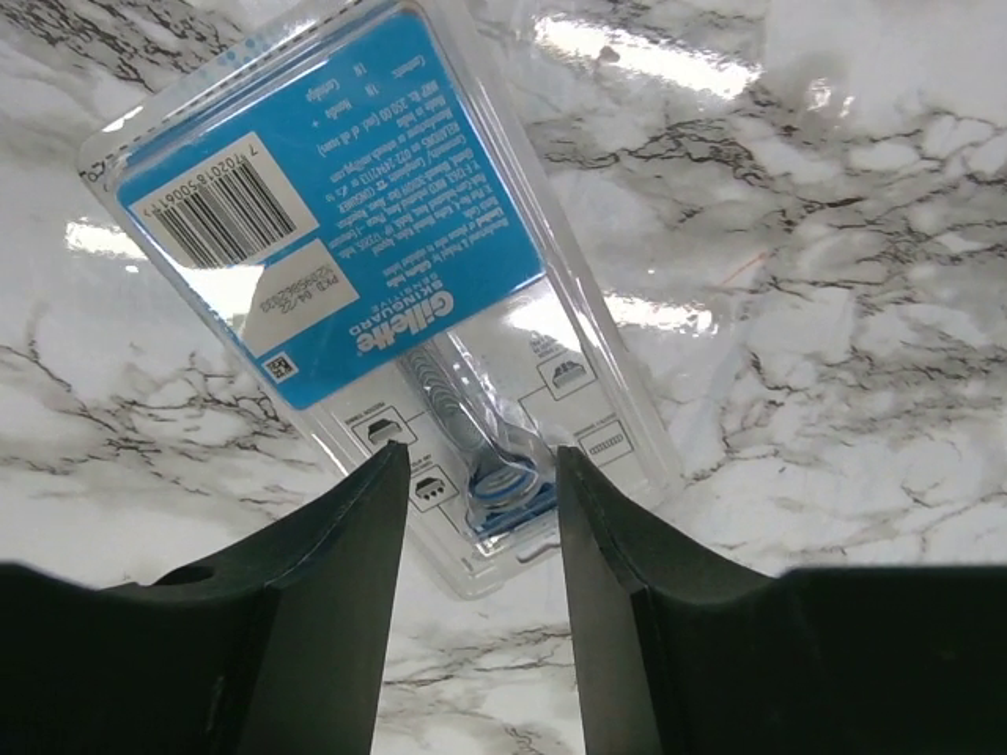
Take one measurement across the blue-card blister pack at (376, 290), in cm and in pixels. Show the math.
True span: about 19.7 cm
Opposite edges: (245, 39), (521, 568)
Span in the image = sqrt((521 - 245)^2 + (568 - 39)^2) = 597 px
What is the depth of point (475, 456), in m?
0.213
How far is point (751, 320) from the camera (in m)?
0.209
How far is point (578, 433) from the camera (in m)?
0.220
